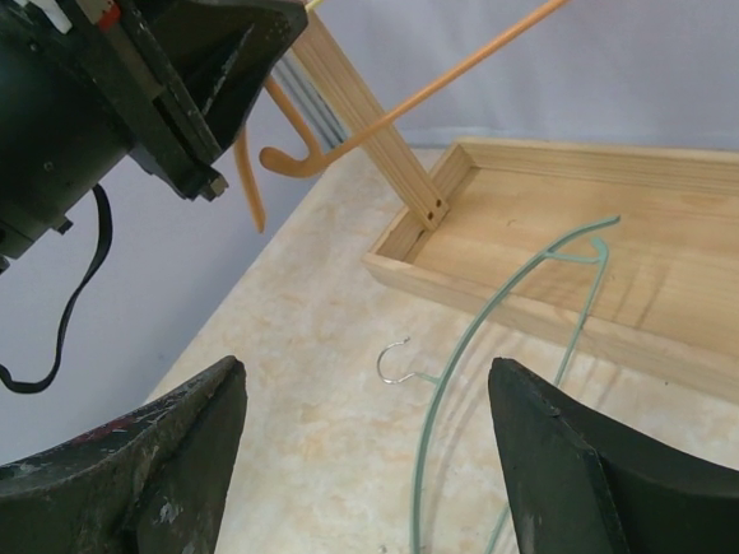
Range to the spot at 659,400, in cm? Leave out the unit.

47.2

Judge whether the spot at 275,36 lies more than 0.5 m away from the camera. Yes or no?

No.

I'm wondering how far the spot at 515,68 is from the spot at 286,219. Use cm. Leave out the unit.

49.1

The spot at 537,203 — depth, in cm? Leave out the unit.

69.3

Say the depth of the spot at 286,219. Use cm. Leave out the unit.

103.1

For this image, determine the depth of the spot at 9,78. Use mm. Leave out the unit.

161

